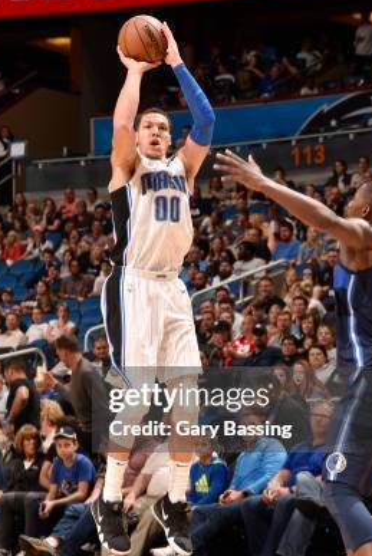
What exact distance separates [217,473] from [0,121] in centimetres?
1708

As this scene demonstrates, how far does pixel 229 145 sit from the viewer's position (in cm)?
2354

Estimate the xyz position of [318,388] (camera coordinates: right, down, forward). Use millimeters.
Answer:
(1007, 843, 11802)

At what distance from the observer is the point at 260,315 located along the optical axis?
1530 centimetres

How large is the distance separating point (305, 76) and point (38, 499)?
45.7 ft

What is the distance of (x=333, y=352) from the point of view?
13.3 metres

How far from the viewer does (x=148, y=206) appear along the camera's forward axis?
8.52m

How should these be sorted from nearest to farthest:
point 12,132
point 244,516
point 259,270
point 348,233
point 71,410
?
point 348,233
point 244,516
point 71,410
point 259,270
point 12,132

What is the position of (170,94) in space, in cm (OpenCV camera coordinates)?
(-27, -317, 2658)

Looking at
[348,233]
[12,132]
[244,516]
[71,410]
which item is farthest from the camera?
[12,132]

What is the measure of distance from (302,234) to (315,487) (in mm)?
8023

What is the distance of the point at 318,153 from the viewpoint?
21.8 metres

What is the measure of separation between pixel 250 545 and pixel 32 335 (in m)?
7.26

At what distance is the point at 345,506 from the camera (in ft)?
24.1

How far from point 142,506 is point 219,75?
1507cm

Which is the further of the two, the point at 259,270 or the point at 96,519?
the point at 259,270

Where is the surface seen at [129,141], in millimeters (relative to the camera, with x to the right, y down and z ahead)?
(-308, -750, 8473)

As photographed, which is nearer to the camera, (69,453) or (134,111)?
(134,111)

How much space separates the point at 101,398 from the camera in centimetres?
1278

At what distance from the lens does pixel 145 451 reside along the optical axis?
1204 cm

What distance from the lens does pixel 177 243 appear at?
8640 millimetres

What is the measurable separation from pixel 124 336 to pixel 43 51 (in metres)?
24.1

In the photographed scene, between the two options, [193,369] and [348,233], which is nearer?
[348,233]
